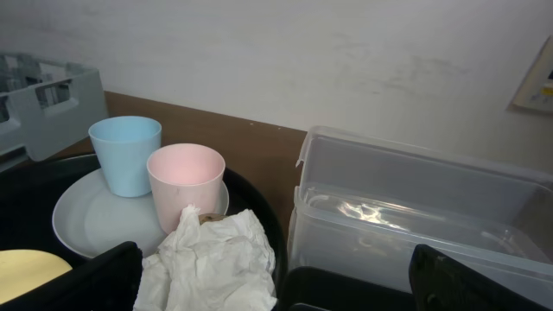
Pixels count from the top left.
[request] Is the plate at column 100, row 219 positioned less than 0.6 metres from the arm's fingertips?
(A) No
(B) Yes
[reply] B
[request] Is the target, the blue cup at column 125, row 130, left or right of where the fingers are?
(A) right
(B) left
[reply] B
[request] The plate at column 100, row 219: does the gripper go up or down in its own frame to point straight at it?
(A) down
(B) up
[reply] A
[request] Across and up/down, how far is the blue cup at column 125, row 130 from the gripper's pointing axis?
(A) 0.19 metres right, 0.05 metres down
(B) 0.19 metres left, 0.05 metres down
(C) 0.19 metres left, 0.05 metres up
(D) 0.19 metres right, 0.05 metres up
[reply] B
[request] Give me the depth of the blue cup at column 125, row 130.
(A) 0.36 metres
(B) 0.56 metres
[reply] A
